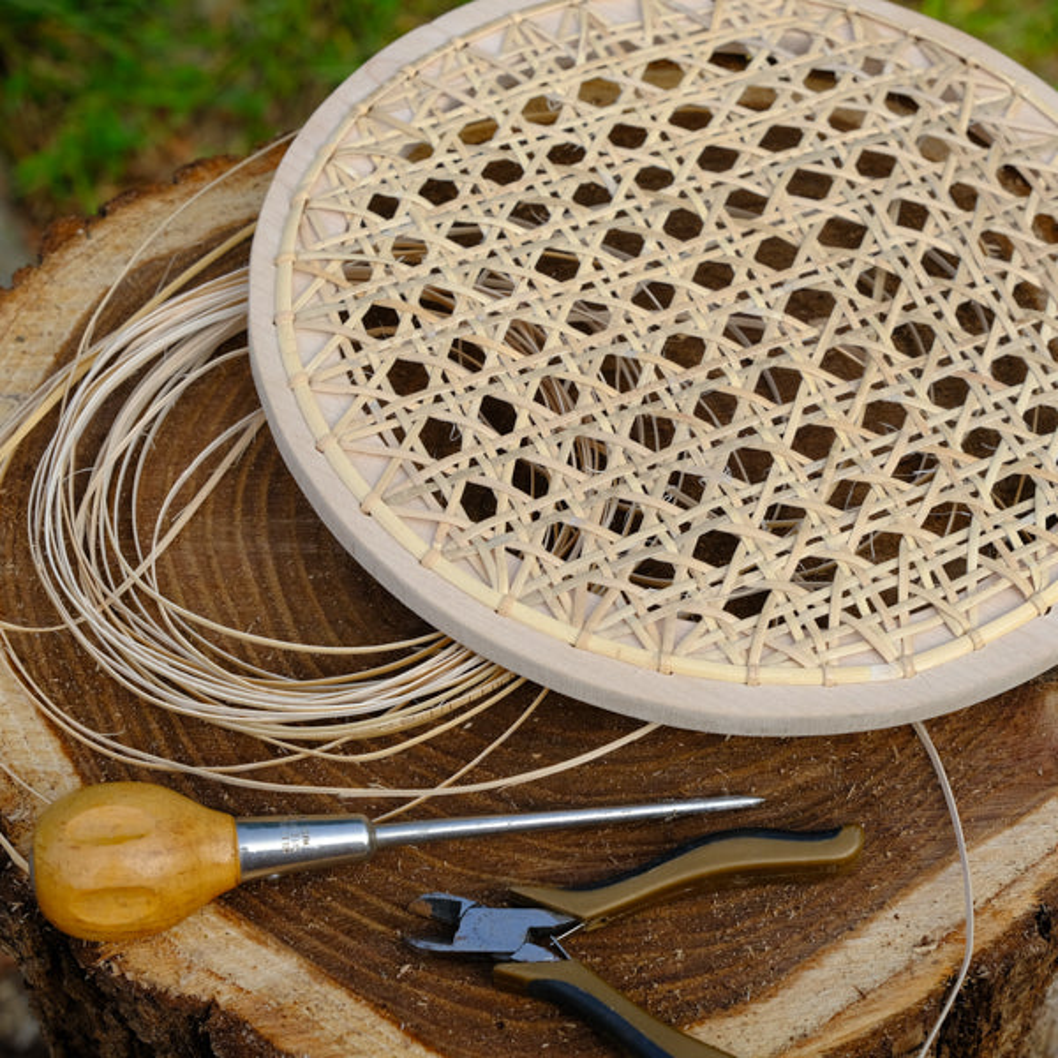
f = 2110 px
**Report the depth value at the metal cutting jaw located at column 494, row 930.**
45.2 cm

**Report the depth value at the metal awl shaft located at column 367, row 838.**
45.8 cm

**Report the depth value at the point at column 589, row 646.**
47.0 cm

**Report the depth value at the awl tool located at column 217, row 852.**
44.9 cm

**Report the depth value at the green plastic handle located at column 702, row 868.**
46.0 cm

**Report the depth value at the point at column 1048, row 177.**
57.3 cm

